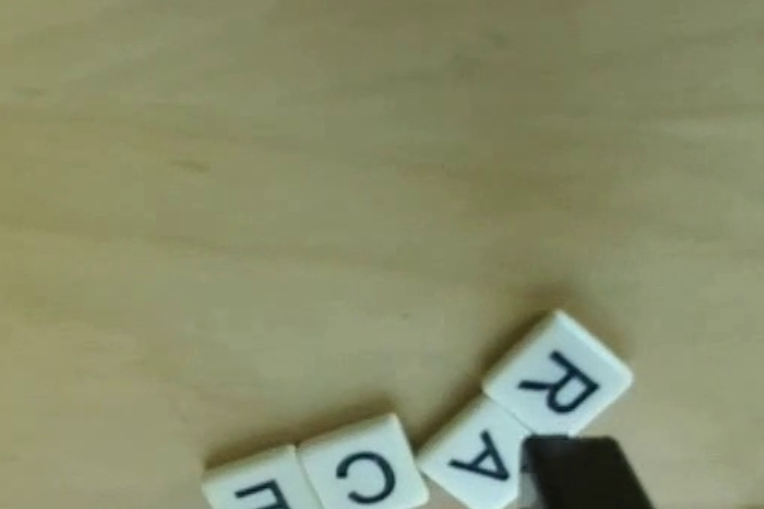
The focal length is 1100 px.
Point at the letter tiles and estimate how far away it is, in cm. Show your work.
Position in the image: (362, 475)
Edges: (315, 491), (413, 455)
Size in pixels = sqrt((413 - 315)^2 + (491 - 455)^2) = 104 px
True size ≈ 1.9 cm
Distance = focal length * true size / size in pixels = 1100 * 1.9 / 104 = 20.1 cm
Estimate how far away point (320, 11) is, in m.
0.158
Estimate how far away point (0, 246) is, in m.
0.175
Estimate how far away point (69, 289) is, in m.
0.179
